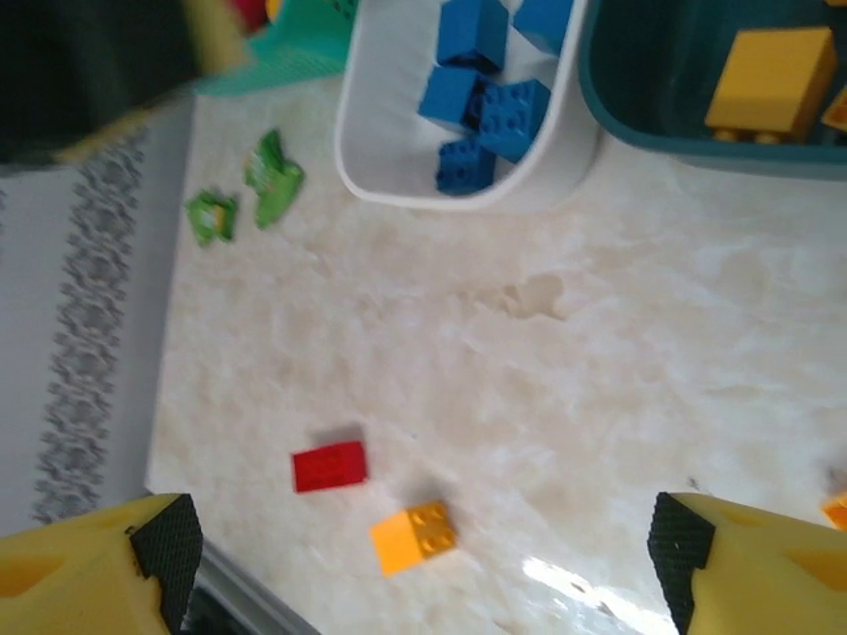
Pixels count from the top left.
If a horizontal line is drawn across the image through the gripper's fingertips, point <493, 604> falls below it.
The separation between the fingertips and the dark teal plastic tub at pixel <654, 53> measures 25.5 cm.
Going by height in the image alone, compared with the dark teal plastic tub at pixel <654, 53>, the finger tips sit lower.
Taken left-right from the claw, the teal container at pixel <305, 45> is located 8.1 cm left.
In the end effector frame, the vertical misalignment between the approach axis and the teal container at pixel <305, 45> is 9.0 cm up.
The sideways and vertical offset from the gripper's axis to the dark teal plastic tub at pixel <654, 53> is 11.3 cm right and 8.1 cm up.
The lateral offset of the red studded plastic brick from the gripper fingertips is 6.7 cm left.
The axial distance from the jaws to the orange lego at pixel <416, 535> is 15.5 cm.
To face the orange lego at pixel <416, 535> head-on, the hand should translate 0.4 cm left and 17.6 cm down.
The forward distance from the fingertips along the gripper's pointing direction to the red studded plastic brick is 22.9 cm.
